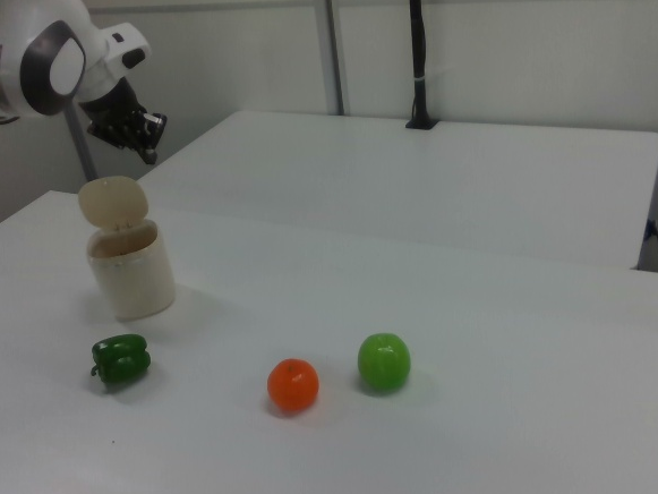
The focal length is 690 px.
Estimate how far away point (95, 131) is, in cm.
104.1
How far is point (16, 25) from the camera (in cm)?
78.4
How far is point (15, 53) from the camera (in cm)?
77.7
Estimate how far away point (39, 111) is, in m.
0.812
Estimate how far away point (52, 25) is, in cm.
80.7
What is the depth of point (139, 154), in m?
1.079
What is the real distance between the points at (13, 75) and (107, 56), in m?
0.155
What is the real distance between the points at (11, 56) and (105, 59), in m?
0.146
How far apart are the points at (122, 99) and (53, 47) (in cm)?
16.8
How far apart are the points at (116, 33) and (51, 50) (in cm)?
16.4
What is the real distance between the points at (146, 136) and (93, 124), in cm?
7.9
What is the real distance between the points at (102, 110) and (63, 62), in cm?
14.6
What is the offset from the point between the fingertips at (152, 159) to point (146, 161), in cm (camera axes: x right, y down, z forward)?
-0.6, 0.6, -1.3
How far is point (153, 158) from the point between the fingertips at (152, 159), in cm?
1.8
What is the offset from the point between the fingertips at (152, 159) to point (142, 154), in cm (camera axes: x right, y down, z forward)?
-0.9, -0.3, -2.7
